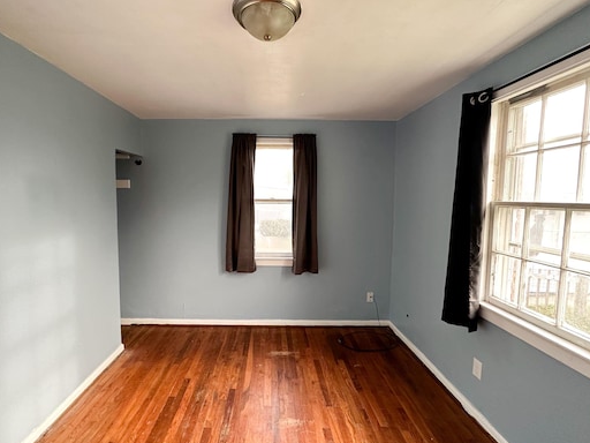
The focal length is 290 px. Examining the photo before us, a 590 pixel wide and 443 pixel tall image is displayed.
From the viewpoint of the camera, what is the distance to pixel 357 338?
3.27 m

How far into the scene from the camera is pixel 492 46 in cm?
181

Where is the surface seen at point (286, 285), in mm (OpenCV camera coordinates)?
(-129, 761, 3472)

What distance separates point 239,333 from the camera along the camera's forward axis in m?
3.24

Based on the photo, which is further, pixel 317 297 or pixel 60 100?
pixel 317 297

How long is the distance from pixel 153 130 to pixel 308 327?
9.58 feet

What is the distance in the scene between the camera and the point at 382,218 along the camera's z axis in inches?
140

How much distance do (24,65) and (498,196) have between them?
10.0 feet

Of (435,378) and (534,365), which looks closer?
(534,365)

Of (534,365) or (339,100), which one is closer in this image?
(534,365)

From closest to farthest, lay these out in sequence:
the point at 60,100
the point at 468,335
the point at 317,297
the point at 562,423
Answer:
the point at 562,423 → the point at 60,100 → the point at 468,335 → the point at 317,297

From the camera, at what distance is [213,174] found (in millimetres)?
3304

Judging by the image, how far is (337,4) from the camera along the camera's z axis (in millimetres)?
1324

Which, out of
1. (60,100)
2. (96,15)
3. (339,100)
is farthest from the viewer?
(339,100)

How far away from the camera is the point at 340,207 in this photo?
3.49m

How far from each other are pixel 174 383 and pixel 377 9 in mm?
2848

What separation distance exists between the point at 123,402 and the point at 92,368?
50cm

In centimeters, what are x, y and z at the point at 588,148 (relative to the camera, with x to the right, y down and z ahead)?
(139, -35, 153)

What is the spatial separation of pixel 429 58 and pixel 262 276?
2.59 meters

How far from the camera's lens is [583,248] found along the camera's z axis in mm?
1556

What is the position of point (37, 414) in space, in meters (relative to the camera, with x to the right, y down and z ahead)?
(-1.65, 1.23, 1.70)

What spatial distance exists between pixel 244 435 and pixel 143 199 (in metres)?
2.59

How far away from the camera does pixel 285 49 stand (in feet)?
5.62
